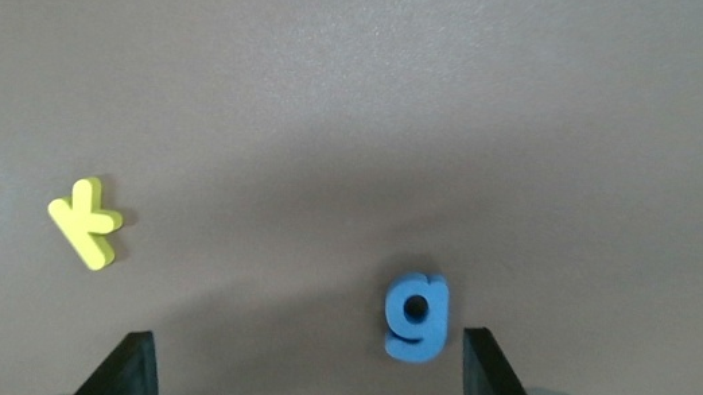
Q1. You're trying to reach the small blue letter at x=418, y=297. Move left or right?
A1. right

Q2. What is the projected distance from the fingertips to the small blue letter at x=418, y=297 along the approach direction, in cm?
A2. 3.9 centimetres

